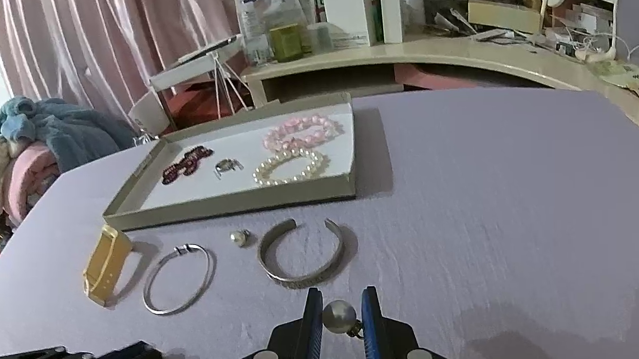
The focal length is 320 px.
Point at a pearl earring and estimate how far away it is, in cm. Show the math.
Pixel: (340, 315)
Edge pixels: (340, 334), (347, 301)
Apparent span = sqrt((347 - 340)**2 + (334 - 301)**2) = 34 px
Real span ~ 1.3 cm
Distance = focal length * real span / apparent span = 320 * 1.3 / 34 = 12.2 cm
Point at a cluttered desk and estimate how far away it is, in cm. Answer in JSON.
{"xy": [446, 49], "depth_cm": 65.2}
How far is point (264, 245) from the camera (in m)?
0.25
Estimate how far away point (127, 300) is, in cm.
23.4
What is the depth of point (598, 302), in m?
0.16
